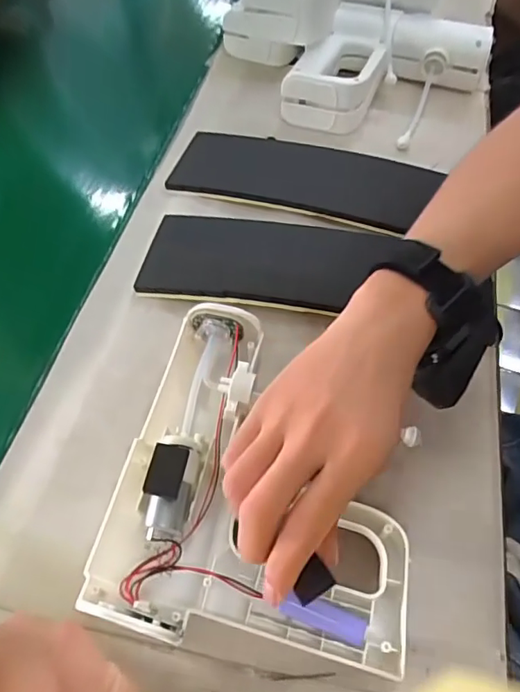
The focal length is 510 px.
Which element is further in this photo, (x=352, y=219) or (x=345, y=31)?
(x=345, y=31)

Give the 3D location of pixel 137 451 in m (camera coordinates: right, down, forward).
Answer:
(-0.080, 0.068, 0.338)

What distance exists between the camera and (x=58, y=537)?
0.34 m

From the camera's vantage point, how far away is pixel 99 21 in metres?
1.24

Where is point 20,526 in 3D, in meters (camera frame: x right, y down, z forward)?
(-0.154, 0.116, 0.338)

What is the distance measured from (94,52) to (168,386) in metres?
1.24

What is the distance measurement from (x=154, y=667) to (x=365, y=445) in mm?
183

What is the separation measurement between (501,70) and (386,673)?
1.02 m

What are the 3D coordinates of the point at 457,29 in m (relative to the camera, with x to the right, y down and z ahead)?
(0.221, -0.355, 0.562)

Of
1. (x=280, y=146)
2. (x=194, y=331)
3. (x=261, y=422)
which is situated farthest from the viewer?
(x=280, y=146)

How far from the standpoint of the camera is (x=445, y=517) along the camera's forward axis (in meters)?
0.34

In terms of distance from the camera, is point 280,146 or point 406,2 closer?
point 280,146

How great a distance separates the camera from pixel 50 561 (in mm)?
327

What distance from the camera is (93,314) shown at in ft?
1.42

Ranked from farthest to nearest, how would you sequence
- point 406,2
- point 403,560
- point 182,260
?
point 406,2
point 182,260
point 403,560

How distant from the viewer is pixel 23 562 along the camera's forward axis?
326mm

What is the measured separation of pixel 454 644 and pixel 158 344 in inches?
11.28

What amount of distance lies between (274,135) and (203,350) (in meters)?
0.29

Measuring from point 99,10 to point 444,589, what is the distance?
1402 millimetres

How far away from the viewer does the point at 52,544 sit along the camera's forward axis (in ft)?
1.09

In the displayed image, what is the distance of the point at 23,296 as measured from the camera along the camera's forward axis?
1.05 meters

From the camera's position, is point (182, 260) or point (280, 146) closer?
point (182, 260)

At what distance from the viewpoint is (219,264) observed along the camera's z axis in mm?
440
